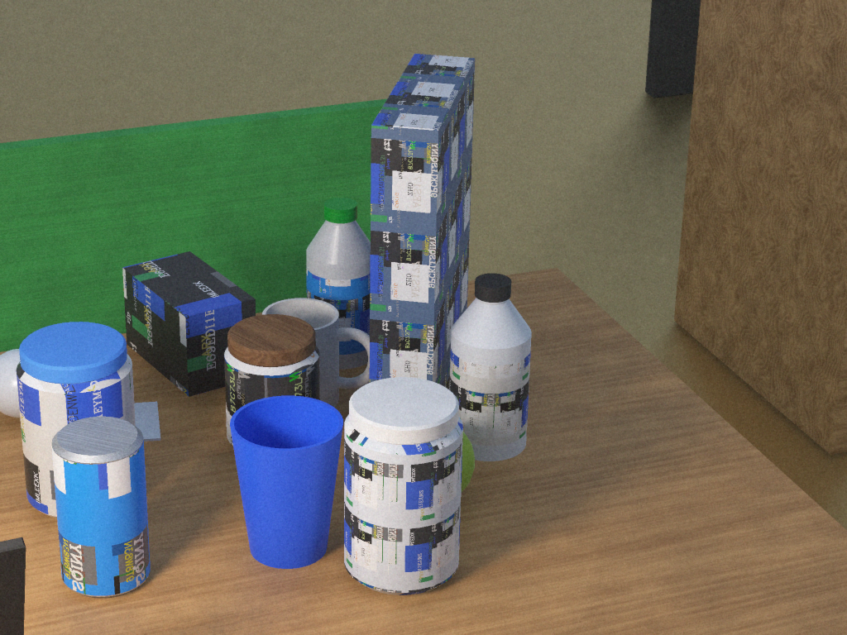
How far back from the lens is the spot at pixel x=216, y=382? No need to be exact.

6 ft.

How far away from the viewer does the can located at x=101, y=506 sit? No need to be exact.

5 ft.

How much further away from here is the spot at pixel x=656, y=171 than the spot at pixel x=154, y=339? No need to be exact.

9 ft.

